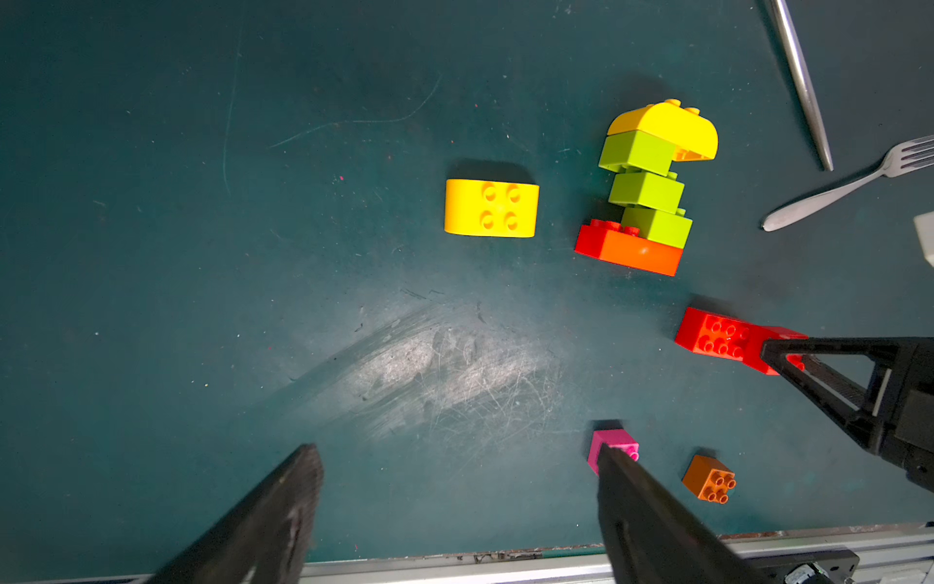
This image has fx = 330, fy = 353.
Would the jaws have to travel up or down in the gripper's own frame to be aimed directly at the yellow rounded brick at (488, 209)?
up
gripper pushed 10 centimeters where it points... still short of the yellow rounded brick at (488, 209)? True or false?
true
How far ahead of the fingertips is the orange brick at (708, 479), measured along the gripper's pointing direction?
around 13.6 centimeters
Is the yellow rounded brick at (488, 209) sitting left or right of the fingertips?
right
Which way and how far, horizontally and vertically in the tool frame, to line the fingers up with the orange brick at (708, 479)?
right: 23.6 centimeters and down: 21.1 centimeters
